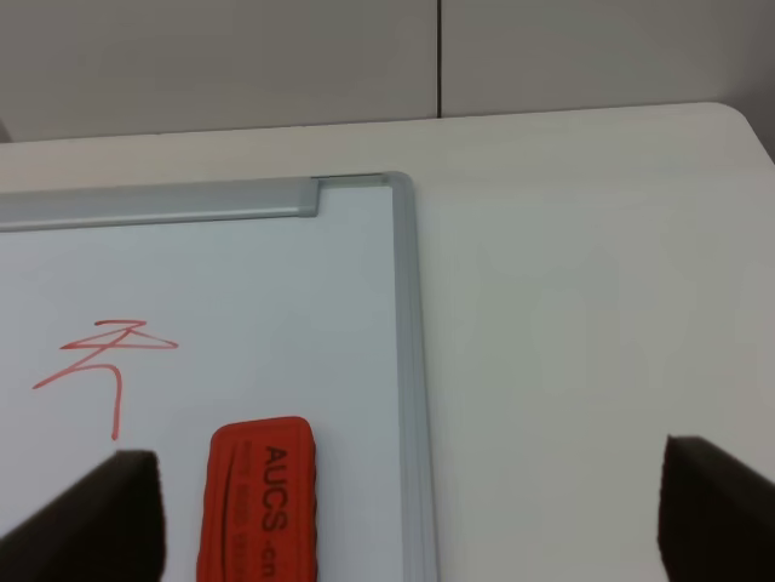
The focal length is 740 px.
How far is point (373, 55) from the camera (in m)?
0.63
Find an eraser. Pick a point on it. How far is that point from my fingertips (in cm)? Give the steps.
Where the fingertips would meet: at (405, 476), depth ≈ 12.0 cm
Eraser: at (260, 497), depth ≈ 38.9 cm
Ahead = object depth − fingertip depth = 38.9 − 12.0 = 26.9 cm
Right of the fingertips ≈ -7.1 cm
Down from the fingertips ≈ 7.8 cm
Total distance = √(ahead² + right² + down²) = √(26.9² + (-7.1)² + 7.8²) = 28.9 cm
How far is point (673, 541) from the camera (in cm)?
11.4
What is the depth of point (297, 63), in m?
0.63
